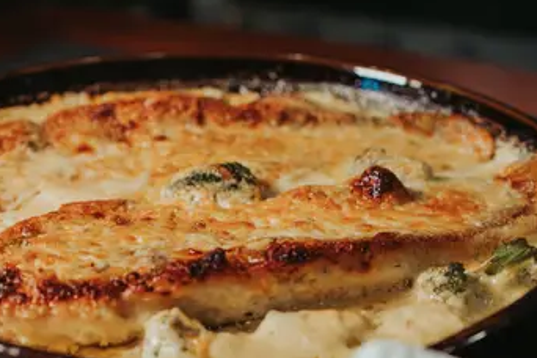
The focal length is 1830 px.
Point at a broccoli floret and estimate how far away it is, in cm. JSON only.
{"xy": [452, 288], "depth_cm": 66.6}
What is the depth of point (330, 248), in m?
0.673
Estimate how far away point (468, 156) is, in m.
0.826
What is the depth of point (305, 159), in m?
0.810
